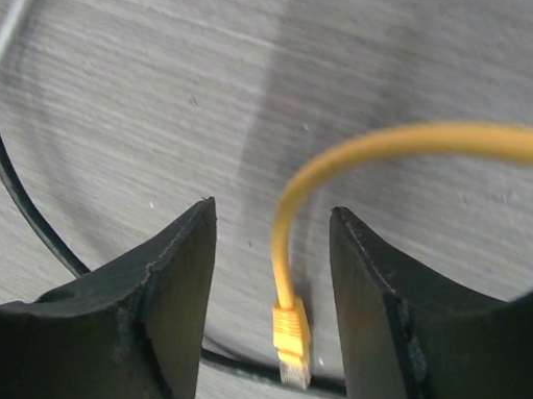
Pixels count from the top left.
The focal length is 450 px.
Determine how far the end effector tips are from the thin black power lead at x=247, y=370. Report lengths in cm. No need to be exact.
9
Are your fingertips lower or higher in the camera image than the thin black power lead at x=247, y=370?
Higher.
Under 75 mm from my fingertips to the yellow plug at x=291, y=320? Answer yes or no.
Yes.
